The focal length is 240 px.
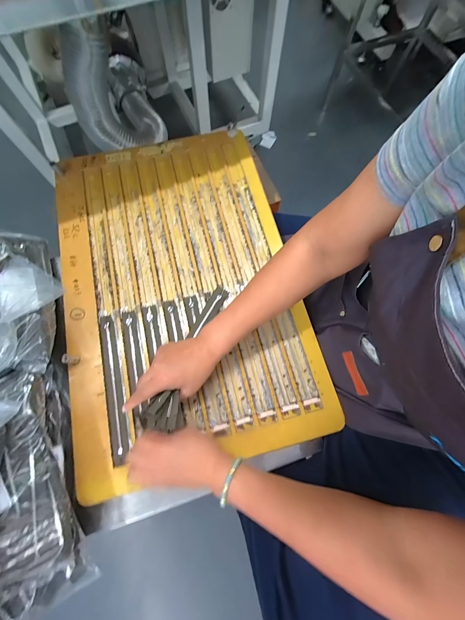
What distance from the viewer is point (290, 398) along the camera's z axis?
1.392 ft

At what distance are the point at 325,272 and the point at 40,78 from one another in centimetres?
209.3

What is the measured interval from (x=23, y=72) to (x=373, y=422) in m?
2.256

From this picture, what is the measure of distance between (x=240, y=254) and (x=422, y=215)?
0.331m

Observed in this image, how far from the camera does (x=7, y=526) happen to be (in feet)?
0.984

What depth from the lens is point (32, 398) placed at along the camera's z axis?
1.210 ft

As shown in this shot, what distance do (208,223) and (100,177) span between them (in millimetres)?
278

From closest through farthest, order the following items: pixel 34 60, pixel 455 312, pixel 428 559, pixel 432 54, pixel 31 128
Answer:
1. pixel 455 312
2. pixel 428 559
3. pixel 31 128
4. pixel 34 60
5. pixel 432 54

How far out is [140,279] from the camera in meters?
0.489

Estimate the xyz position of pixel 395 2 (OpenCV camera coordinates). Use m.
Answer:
(0.934, -1.761, 1.375)

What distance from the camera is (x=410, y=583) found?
7.96 inches

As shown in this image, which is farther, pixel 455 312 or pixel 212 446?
pixel 212 446

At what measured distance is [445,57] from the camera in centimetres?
152.5

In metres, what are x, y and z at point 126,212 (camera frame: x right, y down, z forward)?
(-0.234, -0.215, 0.529)

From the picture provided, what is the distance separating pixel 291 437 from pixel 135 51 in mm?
1923

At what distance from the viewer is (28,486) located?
1.059 feet

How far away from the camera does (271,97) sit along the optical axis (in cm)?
106.8

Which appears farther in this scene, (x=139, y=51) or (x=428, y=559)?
(x=139, y=51)

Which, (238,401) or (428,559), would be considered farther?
(238,401)

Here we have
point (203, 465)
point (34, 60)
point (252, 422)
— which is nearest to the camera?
point (203, 465)

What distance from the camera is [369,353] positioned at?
356 mm

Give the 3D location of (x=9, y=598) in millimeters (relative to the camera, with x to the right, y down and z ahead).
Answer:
(-261, 338, 281)

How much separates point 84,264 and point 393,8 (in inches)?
90.95
